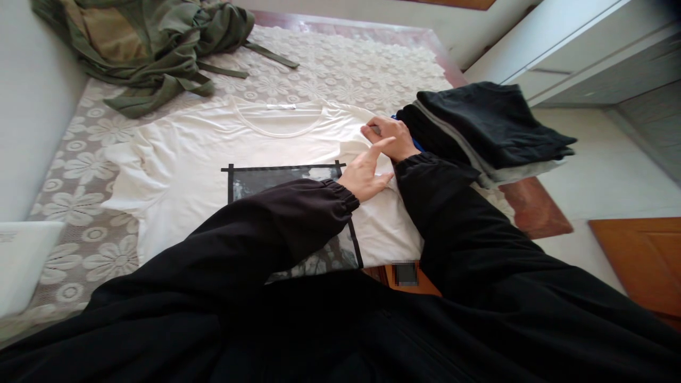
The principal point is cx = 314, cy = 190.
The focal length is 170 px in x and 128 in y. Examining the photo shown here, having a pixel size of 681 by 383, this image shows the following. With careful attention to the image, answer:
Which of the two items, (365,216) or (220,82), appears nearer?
(365,216)

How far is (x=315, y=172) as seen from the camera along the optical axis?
336 mm

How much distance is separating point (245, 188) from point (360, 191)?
0.204 m

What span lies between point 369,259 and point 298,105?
458 millimetres

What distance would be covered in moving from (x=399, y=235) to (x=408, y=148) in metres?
0.228

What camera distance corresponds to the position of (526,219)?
0.380m

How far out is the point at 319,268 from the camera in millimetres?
274

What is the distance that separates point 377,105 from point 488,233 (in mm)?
434

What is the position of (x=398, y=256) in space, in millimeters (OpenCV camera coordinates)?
(150, 155, 295)

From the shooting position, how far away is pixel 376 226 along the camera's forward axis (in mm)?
308

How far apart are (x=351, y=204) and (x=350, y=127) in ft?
0.869

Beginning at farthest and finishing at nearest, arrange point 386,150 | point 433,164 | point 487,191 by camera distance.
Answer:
point 487,191
point 386,150
point 433,164

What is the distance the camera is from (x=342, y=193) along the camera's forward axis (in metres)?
0.245

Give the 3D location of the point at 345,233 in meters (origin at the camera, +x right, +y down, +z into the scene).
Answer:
(0.056, 0.103, 0.301)

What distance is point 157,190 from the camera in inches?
11.00

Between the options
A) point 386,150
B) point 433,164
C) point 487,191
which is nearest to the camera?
point 433,164

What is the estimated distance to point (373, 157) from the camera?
0.896ft

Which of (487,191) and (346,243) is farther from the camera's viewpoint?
(487,191)

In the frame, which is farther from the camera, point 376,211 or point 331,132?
point 331,132

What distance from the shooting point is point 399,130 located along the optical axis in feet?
1.085

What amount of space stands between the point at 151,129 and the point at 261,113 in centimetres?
20.9

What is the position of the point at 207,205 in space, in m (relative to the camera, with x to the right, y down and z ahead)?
(-0.186, 0.035, 0.288)

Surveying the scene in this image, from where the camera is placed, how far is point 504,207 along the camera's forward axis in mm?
376
